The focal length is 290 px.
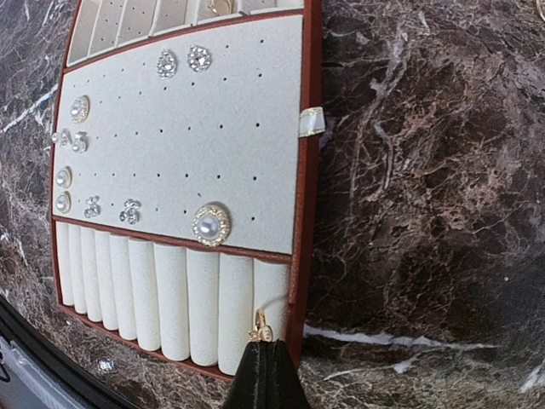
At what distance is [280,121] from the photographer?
3.80 inches

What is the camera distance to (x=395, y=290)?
4.31 inches

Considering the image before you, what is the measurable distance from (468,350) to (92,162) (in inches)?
7.97

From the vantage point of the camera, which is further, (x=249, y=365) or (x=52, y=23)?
(x=52, y=23)

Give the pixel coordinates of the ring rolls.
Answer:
[163,290]

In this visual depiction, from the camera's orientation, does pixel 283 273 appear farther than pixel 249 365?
Yes

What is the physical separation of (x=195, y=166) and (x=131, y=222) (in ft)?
0.136

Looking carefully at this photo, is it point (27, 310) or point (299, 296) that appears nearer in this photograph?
point (299, 296)

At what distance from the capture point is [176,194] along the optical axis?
11.3 cm

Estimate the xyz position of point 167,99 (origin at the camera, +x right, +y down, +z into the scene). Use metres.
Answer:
(-0.040, -0.044, 0.112)

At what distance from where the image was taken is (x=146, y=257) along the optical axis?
0.121 m

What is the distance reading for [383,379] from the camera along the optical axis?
4.40 inches

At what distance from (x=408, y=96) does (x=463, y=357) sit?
11.8 centimetres

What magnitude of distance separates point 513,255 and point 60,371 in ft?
1.159

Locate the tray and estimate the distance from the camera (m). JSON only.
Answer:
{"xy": [304, 171], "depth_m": 0.096}

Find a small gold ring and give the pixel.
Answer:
[260, 327]

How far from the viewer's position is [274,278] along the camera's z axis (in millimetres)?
103

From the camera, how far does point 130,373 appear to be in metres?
0.165

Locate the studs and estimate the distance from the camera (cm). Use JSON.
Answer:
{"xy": [209, 224], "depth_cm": 10.5}

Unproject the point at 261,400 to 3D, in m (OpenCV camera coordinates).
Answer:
(-0.001, 0.049, 0.063)

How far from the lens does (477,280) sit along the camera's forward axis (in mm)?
97
